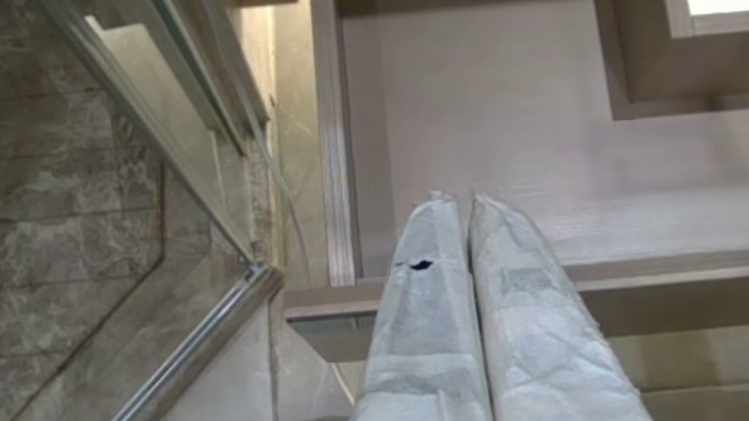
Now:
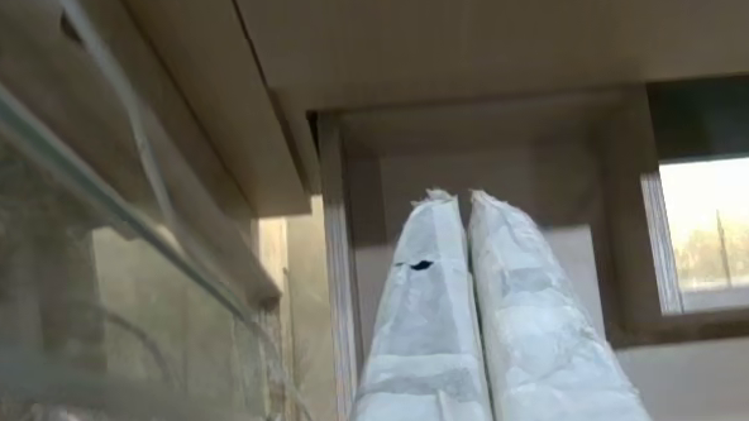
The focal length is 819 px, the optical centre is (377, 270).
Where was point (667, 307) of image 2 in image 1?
[677, 31]
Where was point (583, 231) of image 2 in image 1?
[586, 2]
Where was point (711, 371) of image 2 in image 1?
[724, 141]
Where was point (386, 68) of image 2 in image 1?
out of view
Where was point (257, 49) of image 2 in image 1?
out of view
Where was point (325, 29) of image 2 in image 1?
out of view
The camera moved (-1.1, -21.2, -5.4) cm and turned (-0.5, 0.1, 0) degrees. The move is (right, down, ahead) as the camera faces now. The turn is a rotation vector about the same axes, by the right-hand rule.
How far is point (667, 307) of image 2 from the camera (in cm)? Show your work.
Match in image 1: (677, 31)
Lens distortion: small
Without the rotation = (677, 31) rotated by (0.5, -0.1, 0) degrees = (676, 23)
Parallax in y = 23 - 307 = -284 px
Pixels from centre = 23 - 270 = -247 px
Depth = (focal length * move down - pixels from centre * move ahead) / parallax = (819 * (-21.2) - (-247) * (-5.4)) / (-284) = (-17362.8 - 1333.8) / (-284) = -18696.6 / (-284) = 65.8 cm
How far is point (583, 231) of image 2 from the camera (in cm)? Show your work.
Match in image 1: (586, 2)
Lens distortion: small
Without the rotation = (586, 2) rotated by (0.5, -0.1, 0) degrees = (585, -6)
Parallax in y = -6 - 231 = -237 px
Pixels from centre = -6 - 270 = -276 px
Depth = (focal length * move down - pixels from centre * move ahead) / parallax = (819 * (-21.2) - (-276) * (-5.4)) / (-237) = (-17362.8 - 1490.4) / (-237) = -18853.2 / (-237) = 79.5 cm
